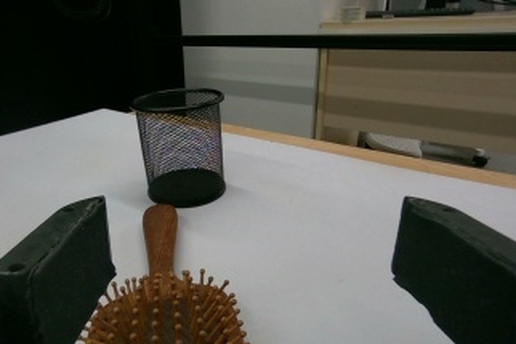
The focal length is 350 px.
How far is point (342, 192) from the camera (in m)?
0.356
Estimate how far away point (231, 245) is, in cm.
28.1
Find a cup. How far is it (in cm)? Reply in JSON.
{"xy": [177, 112], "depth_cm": 29.8}
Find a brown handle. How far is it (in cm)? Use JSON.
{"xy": [161, 220], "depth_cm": 28.8}
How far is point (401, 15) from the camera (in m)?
1.380
